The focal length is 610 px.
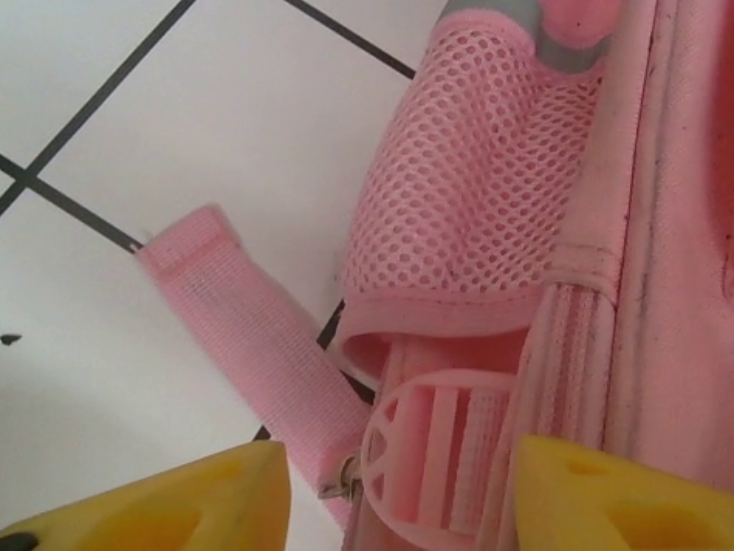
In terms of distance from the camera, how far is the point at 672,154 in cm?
11.5

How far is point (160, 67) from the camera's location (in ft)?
0.639

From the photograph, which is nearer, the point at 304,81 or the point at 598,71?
the point at 598,71

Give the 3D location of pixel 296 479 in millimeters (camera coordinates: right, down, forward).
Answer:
(-19, 56, 172)

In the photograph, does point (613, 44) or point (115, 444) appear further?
point (115, 444)

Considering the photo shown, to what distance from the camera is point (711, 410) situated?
10.4 centimetres

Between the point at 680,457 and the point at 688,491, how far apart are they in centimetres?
3.3

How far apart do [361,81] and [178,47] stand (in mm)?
61

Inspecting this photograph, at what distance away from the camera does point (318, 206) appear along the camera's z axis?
191 millimetres

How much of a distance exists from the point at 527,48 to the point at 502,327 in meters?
0.068

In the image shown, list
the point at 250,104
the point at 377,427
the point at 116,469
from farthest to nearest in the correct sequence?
the point at 250,104, the point at 116,469, the point at 377,427

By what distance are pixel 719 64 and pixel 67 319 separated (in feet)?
0.570

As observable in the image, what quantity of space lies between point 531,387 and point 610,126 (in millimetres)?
54

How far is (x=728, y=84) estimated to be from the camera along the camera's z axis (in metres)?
0.119

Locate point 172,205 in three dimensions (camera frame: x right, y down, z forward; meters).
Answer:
(-0.058, -0.021, 0.185)

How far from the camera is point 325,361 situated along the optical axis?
178mm

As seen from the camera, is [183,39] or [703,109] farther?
[183,39]

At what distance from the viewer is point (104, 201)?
182 mm

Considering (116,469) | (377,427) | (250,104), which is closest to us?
(377,427)

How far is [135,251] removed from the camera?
18.0 centimetres

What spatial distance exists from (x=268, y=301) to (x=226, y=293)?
0.040 ft

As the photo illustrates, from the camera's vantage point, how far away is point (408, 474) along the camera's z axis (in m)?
0.121

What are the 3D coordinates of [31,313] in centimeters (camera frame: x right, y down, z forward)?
(-9.3, 1.0, 17.2)
